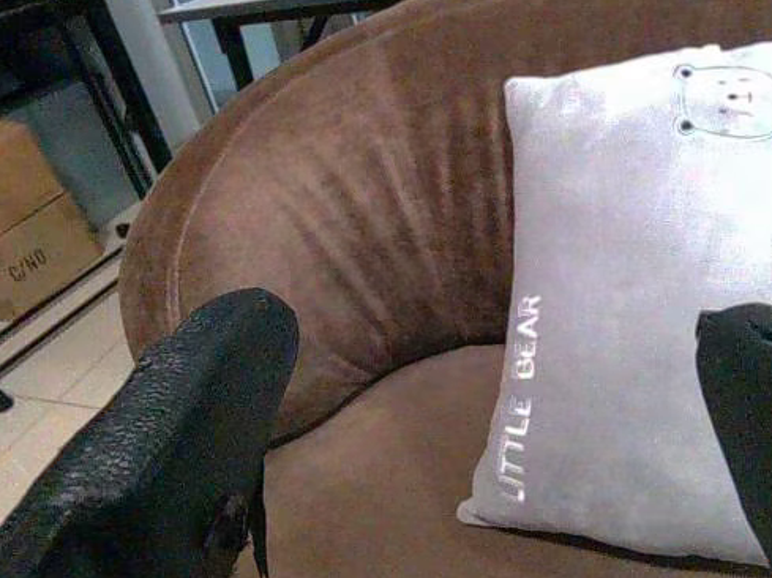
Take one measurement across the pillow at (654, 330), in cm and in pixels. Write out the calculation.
Actual size ≈ 38.1 cm
Endpoints: (630, 549), (685, 50)
Size in pixels = √((685 - 630)² + (549 - 50)²) = 502 px
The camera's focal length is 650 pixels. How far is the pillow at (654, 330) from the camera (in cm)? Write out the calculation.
Depth = focal length × actual size / size in pixels = 650 × 38.1 / 502 = 49.3 cm
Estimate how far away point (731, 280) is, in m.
0.439
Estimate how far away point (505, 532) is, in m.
0.507
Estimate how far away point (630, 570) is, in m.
0.467
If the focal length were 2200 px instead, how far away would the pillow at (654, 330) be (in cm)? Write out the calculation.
Depth = focal length × actual size / size in pixels = 2200 × 38.1 / 502 = 167.0 cm
